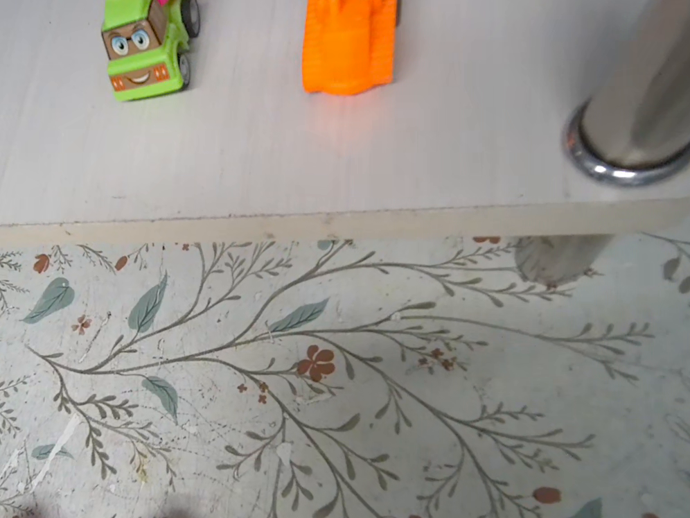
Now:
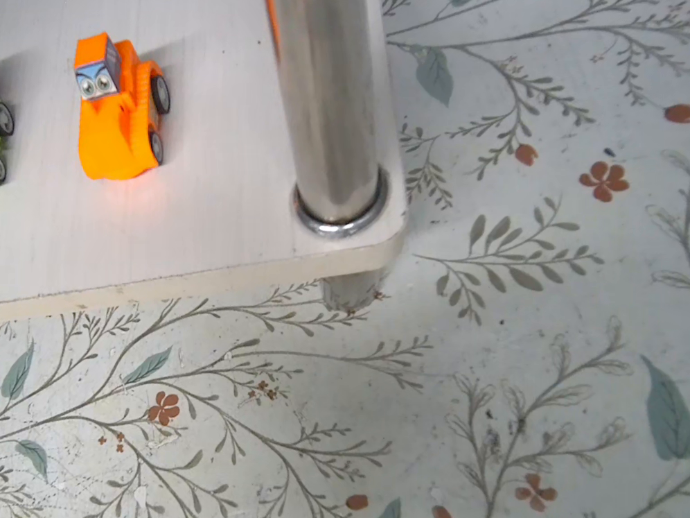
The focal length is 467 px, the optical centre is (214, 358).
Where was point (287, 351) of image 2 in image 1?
[469, 319]
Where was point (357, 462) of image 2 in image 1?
[550, 451]
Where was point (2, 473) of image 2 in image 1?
[126, 408]
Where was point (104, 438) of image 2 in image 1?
[244, 386]
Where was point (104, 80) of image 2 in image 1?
out of view
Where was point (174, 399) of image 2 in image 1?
[329, 355]
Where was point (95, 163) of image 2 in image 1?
[323, 69]
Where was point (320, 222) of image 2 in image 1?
[610, 165]
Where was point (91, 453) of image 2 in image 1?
[229, 399]
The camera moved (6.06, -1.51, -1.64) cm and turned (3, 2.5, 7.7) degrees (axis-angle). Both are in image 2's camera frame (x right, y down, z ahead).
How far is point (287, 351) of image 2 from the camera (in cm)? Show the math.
Same point in image 1: (469, 319)
Lens distortion: small
Without the rotation = (469, 319) rotated by (-3, -2.5, -7.7) degrees = (436, 313)
Shift in x = 436 − 287 = 149 px
Pixels from centre = 436 − 214 = 222 px
Depth = (focal length × move right − pixels from centre × move ahead) / shift = (467 × 6.06 − 222 × (-1.64)) / 149 = (2830.02 − (-364.08)) / 149 = 3194.1 / 149 = 21.4 cm
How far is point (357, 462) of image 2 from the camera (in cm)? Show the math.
Same point in image 1: (550, 451)
Lens distortion: small, but non-square pixels can throw off triangulation
Depth by eye ≈ 19.1 cm
